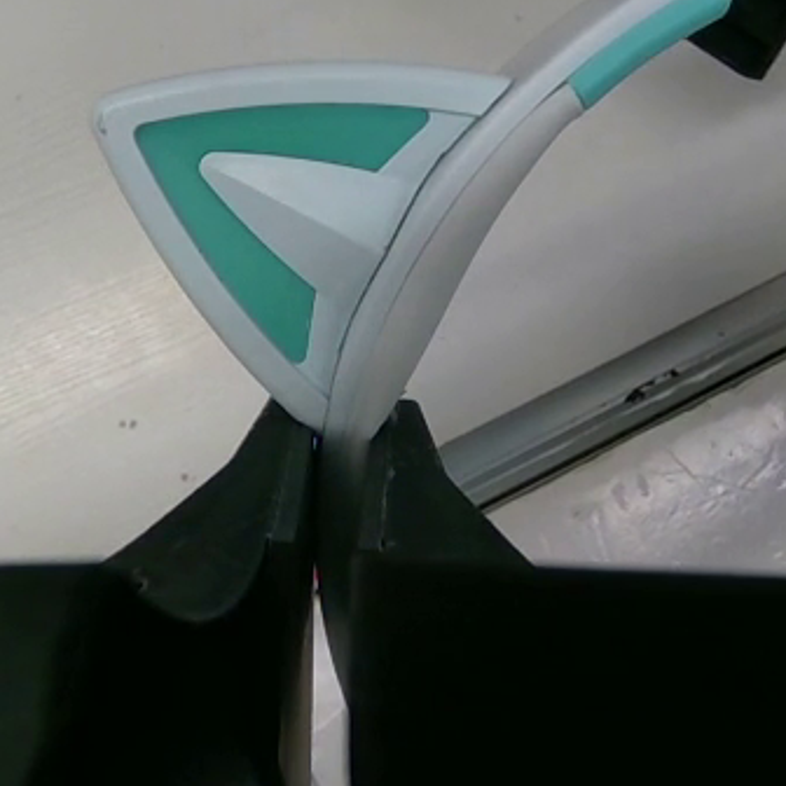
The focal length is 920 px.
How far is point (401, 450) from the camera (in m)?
0.115
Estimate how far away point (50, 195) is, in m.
0.476
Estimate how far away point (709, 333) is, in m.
0.522
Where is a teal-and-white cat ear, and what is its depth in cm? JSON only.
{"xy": [272, 181], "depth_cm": 11.6}
